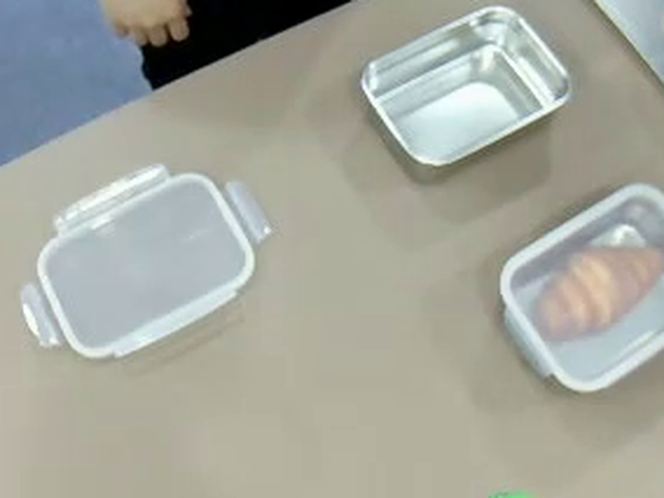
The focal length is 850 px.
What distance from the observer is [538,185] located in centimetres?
81.4

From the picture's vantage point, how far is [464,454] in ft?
2.341

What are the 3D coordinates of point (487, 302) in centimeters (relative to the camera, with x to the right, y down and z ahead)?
(14.3, 4.8, 76.7)

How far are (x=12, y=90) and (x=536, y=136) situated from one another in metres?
1.468

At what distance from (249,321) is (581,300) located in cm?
30.0

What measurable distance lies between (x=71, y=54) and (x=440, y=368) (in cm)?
151.7

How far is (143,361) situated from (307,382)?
147 millimetres

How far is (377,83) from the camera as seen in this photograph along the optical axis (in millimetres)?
816

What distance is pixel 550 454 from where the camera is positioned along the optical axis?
2.344ft

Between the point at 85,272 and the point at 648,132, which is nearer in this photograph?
the point at 85,272

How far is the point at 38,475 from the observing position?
0.694m

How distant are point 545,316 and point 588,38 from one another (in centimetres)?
33.0

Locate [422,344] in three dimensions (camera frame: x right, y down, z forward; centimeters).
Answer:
(8.1, 8.5, 75.1)

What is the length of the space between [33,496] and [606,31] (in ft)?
2.477

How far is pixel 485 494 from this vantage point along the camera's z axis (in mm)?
700

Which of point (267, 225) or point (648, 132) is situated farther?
point (648, 132)

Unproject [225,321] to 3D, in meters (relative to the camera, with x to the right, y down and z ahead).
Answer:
(-0.095, 0.065, 0.754)

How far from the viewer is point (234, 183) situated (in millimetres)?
805

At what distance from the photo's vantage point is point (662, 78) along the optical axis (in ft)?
2.832

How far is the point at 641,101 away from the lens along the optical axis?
0.856 metres
